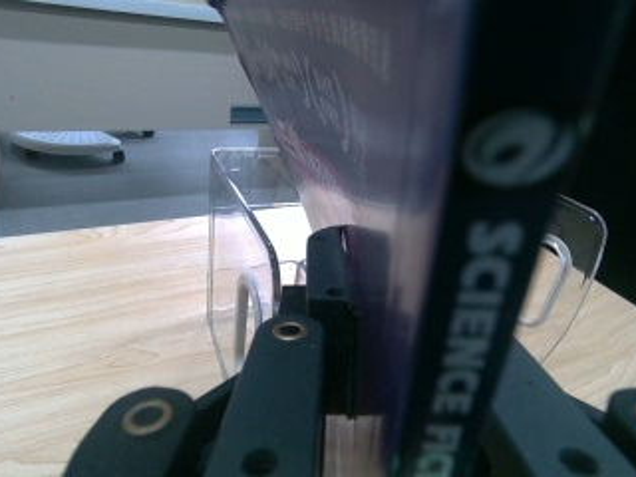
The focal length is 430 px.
In this image, the depth of the point at x=114, y=84 is roughly 4.3 feet.
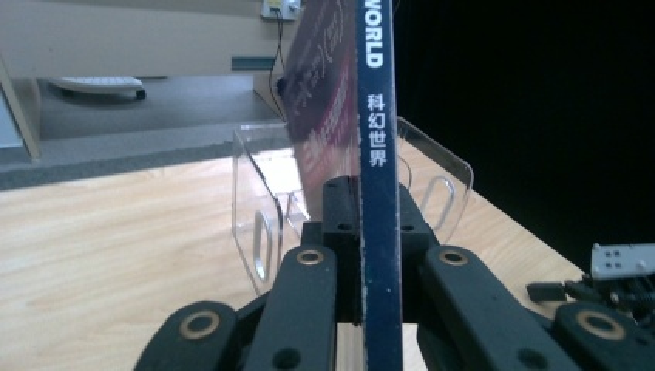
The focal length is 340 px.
In this image, the depth of the point at x=450, y=118 is roughly 5.2 feet.
